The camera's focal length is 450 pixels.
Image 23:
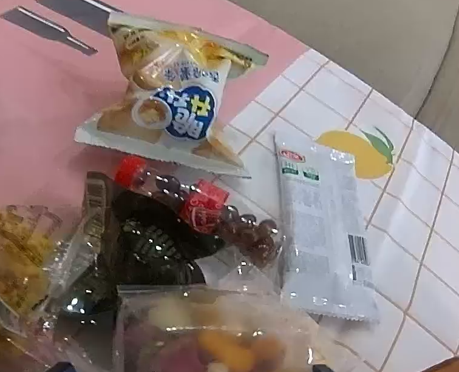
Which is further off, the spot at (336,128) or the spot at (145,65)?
the spot at (336,128)
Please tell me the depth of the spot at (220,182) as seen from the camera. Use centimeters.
about 29.1 centimeters
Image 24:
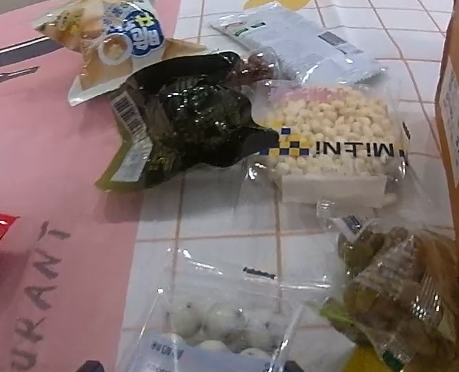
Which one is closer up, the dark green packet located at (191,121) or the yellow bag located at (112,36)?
the dark green packet
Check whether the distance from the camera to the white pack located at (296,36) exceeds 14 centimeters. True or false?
true
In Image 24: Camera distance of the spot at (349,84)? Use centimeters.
about 28.1 centimeters
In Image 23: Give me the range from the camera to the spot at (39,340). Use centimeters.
about 18.1 centimeters
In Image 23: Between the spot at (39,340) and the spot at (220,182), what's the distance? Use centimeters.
about 15.2 centimeters
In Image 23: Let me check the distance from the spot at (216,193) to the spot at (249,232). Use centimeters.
about 2.8 centimeters
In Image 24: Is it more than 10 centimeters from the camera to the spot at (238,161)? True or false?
true
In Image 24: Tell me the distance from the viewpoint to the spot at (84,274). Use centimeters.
about 21.7 centimeters
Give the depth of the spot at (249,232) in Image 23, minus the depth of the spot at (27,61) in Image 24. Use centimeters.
-12.7 centimeters
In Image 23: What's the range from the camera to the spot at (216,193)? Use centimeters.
about 24.7 centimeters
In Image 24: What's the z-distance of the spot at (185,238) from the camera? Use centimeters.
about 22.6 centimeters
